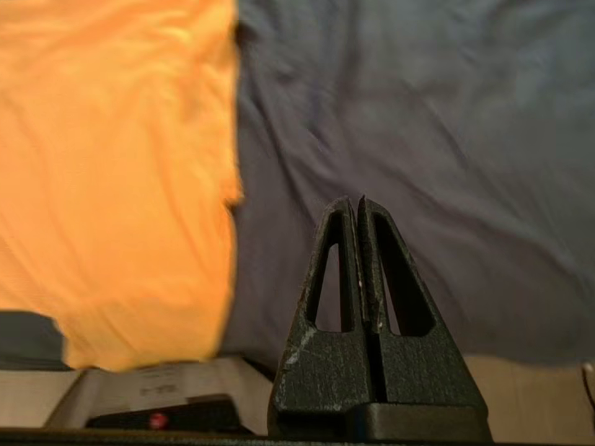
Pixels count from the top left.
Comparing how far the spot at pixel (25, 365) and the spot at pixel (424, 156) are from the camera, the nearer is the spot at pixel (424, 156).
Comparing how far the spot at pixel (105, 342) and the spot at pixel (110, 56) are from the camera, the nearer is the spot at pixel (105, 342).
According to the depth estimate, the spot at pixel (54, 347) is 471 mm from the camera.
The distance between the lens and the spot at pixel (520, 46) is 430 mm.
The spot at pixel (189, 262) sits 420 mm from the camera.
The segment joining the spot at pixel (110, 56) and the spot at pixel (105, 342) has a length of 348 mm.
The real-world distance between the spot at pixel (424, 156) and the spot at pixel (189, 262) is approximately 269 mm.
